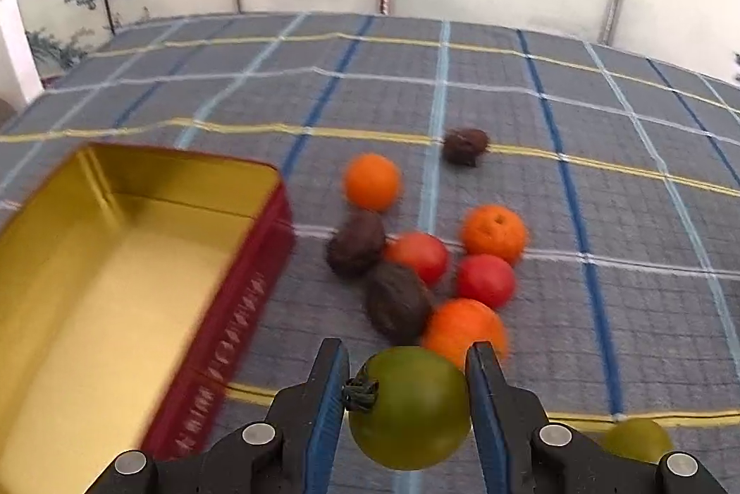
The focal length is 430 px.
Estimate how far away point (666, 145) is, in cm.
36.9
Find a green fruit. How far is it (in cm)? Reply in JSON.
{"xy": [416, 425], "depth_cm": 10.3}
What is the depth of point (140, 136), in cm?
33.2
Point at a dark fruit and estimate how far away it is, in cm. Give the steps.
Position in the image: (400, 303)
Endpoints: (383, 334), (411, 268)
Size in the image = sqrt((411 - 383)**2 + (334 - 268)**2) = 72 px
Real size ~ 3.4 cm
Depth = focal length * real size / size in the image = 430 * 3.4 / 72 = 20.3 cm
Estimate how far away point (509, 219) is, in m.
0.240
